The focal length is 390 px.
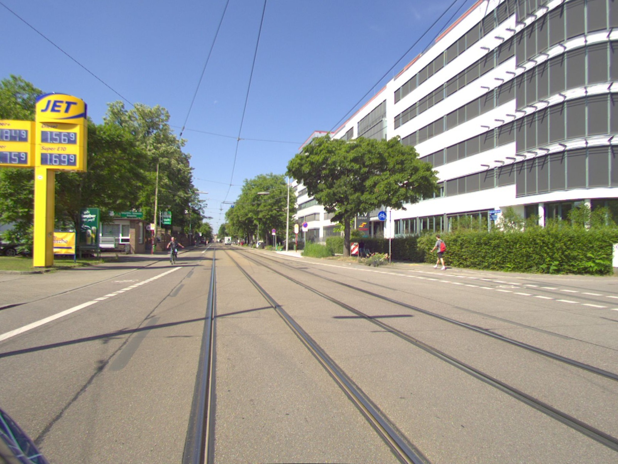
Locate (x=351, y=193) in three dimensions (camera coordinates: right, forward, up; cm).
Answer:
(279, 2529, 243)

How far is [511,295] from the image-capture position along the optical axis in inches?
431

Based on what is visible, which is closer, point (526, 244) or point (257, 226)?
point (526, 244)

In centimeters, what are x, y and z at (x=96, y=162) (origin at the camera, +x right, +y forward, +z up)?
(-1515, 2753, 478)

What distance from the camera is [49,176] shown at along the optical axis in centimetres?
1804

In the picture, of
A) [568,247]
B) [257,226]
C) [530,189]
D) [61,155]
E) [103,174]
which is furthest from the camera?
[257,226]

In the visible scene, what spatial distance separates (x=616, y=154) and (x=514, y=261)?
1137 centimetres

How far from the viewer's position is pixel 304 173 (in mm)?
28800

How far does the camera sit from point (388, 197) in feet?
75.9

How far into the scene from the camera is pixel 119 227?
3799 cm

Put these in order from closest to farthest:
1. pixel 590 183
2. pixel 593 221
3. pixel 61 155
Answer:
pixel 61 155 → pixel 593 221 → pixel 590 183

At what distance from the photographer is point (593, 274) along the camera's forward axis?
1666 centimetres

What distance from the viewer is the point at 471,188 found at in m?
33.1

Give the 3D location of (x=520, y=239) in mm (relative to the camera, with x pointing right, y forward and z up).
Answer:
(9847, 17958, -327)

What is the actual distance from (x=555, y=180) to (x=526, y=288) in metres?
16.0

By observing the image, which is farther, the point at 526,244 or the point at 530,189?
the point at 530,189

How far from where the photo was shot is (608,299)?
34.4 feet

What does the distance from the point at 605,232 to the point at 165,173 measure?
5461 cm

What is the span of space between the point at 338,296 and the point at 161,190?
153ft

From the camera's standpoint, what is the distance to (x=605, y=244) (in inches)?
653

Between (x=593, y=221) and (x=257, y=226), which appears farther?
(x=257, y=226)

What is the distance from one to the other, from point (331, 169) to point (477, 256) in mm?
11648

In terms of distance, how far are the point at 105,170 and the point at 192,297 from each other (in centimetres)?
2359
